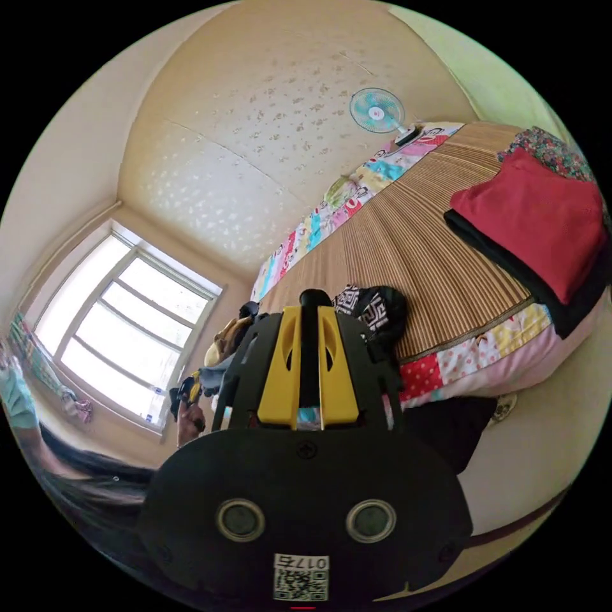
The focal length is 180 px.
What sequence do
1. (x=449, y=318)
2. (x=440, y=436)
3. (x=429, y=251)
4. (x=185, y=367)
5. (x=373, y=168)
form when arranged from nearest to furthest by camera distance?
(x=440, y=436)
(x=449, y=318)
(x=429, y=251)
(x=373, y=168)
(x=185, y=367)

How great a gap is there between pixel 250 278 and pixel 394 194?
2.143 meters

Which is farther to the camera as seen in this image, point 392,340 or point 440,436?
point 392,340

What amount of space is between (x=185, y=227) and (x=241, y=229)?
2.653 ft

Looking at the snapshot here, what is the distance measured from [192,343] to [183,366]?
11.35 inches

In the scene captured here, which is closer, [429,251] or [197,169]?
[429,251]

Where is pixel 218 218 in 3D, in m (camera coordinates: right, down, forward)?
(-1.019, -1.084, 1.769)

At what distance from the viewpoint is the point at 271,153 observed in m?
1.253

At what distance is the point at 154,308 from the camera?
1726 mm

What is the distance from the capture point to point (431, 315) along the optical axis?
0.333 meters

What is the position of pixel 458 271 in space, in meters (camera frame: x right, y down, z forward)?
(0.357, -0.092, 0.318)

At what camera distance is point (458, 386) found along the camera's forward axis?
234mm

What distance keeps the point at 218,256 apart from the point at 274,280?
1.234 metres

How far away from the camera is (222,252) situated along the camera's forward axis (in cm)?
212.8

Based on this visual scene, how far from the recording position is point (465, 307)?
27.5cm

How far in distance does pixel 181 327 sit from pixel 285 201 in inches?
74.46

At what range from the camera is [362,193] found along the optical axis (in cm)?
97.7

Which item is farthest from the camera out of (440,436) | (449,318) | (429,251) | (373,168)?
(373,168)

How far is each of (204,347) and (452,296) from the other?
2143 mm

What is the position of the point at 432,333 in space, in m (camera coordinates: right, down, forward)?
(0.263, 0.045, 0.312)

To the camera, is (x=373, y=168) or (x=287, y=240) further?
(x=287, y=240)

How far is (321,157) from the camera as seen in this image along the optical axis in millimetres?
1257

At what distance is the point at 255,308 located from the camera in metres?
1.465
